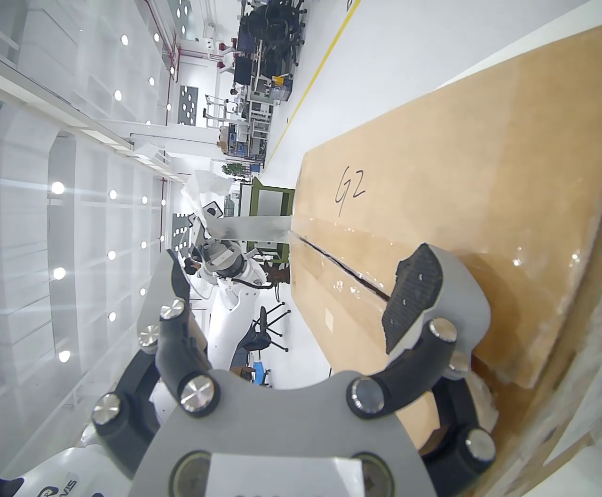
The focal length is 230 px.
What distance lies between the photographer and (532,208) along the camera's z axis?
70 mm

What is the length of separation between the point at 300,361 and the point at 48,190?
15.804 ft

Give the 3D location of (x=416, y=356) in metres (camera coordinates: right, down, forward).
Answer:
(0.035, 0.032, 0.061)

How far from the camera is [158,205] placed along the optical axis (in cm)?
622.6

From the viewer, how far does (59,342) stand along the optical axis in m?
3.592

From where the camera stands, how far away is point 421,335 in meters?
0.066

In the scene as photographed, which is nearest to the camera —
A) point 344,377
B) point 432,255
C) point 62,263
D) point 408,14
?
point 344,377

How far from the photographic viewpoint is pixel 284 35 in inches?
133.65

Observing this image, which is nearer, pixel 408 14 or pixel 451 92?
pixel 451 92

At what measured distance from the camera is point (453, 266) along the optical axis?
7.6 centimetres

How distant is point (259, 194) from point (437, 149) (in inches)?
78.36

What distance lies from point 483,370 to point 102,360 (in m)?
6.289

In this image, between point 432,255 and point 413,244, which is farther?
point 413,244

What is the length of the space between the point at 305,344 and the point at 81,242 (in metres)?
4.531

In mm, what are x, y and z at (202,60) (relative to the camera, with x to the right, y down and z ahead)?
(-2437, -4851, 5679)

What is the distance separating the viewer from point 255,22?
10.929 ft

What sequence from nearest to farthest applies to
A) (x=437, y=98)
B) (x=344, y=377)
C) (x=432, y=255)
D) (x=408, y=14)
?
(x=344, y=377)
(x=432, y=255)
(x=437, y=98)
(x=408, y=14)

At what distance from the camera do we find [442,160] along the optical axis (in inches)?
4.16

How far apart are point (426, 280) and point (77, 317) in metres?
5.798

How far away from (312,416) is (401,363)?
0.029 metres

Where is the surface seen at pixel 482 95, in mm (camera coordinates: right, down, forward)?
(79, -61, 86)

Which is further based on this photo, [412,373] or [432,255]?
[432,255]

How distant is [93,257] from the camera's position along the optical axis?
169.21 inches
